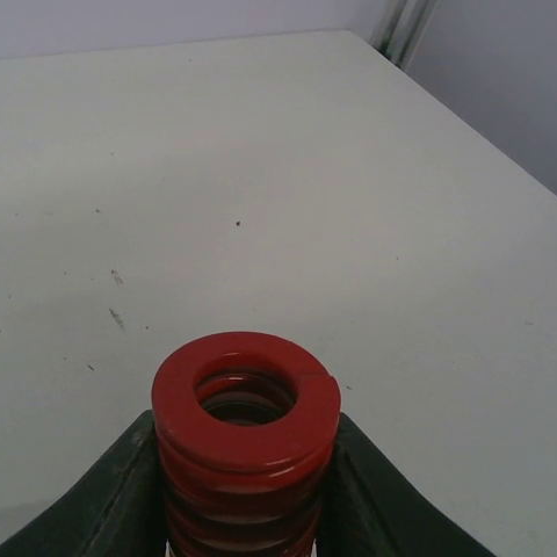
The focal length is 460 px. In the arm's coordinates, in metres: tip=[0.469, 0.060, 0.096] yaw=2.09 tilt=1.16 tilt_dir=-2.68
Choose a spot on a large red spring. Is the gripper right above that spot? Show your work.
Large red spring: at (246, 406)
Spot straight below the gripper: (234, 436)
Gap right in the picture ≈ 0.002 m
Gap up in the picture ≈ 0.004 m
Picture right, in the arm's axes = (cos(yaw), sin(yaw)) = (cos(2.09), sin(2.09)) = (-0.496, 0.868)
Picture up, in the arm's axes = (-sin(yaw), cos(yaw)) = (-0.868, -0.496)
Move = gap right * picture right + gap up * picture up = 0.002 * (-0.496, 0.868) + 0.004 * (-0.868, -0.496) = (-0.004, 0.000) m
New position = tip + move = (0.469, 0.060) + (-0.004, 0.000) = (0.465, 0.060) m
Length of the move = sqrt((-0.004)^2 + 0.000^2) = 0.004 m
Lined up (within 0.02 m)? 0.004 < 0.02, so yes
